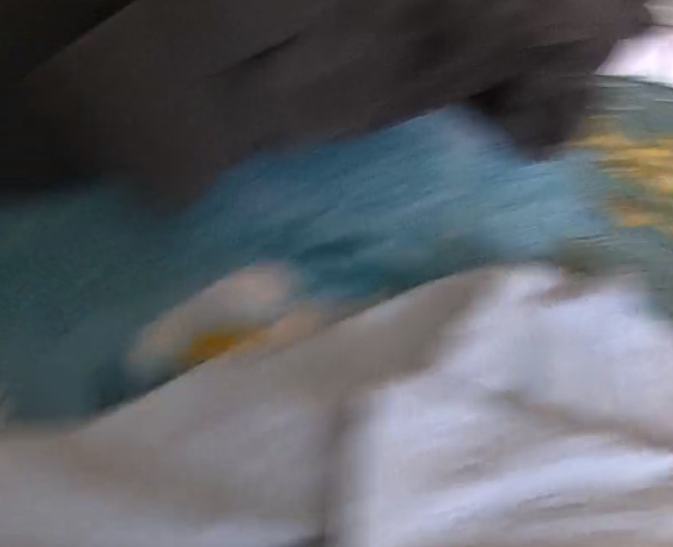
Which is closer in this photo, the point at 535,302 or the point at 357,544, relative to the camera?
the point at 357,544

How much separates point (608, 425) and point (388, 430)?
10.2cm

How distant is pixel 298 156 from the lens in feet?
0.79

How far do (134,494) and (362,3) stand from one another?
0.20m

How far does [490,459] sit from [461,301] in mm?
63

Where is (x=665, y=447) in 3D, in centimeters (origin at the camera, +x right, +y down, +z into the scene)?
(15.0, 7.2, 19.8)

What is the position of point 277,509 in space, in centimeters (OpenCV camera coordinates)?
(-2.1, 7.6, 16.1)

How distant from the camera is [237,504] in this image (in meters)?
0.16

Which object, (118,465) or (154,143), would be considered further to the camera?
(154,143)

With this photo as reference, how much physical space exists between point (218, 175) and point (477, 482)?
0.16 metres

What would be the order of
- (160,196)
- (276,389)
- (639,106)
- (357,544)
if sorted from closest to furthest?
(357,544) < (276,389) < (160,196) < (639,106)

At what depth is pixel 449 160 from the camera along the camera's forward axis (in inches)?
10.31

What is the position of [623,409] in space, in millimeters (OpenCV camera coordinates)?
(129, 56, 207)

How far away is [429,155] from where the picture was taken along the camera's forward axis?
10.26 inches

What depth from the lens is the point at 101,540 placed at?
0.15m

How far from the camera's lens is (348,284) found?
0.701ft

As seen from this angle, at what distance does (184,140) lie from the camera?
20.0 centimetres

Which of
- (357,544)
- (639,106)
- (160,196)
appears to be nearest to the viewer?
(357,544)

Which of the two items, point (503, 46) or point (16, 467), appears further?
point (503, 46)

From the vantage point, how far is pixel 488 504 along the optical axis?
0.551 feet

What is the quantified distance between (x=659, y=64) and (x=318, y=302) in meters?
0.39

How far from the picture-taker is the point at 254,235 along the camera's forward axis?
0.22 m

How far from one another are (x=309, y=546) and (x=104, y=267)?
13.2cm
